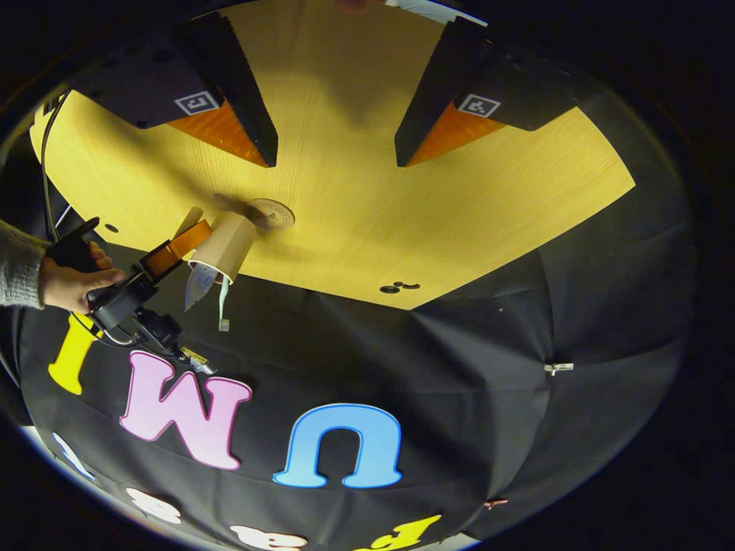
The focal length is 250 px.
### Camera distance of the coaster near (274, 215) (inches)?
Roughly 14.8 inches.

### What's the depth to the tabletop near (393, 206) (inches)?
The depth is 13.4 inches.

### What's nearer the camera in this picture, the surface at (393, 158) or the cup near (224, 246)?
Closer: the surface at (393, 158)

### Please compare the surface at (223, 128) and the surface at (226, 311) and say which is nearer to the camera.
The surface at (223, 128), I think.

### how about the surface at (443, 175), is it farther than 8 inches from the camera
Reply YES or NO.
YES

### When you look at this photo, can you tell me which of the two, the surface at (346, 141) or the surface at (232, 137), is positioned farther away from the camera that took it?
I'd go with the surface at (346, 141).

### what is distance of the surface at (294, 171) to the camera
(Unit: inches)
Approximately 11.1 inches.

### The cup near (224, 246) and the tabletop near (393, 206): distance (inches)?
Looks like 10.0 inches.

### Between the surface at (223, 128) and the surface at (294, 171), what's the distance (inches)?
Best guess: 8.4 inches.

